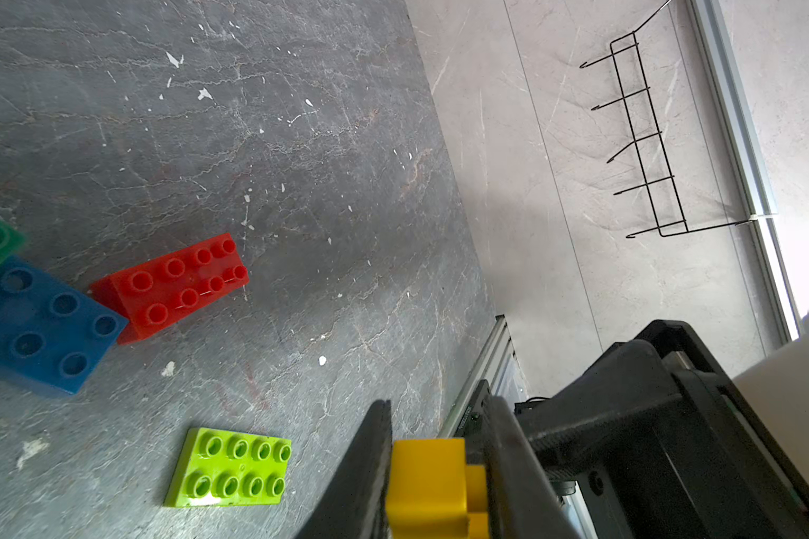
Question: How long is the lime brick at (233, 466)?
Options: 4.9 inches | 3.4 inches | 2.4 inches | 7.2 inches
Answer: 2.4 inches

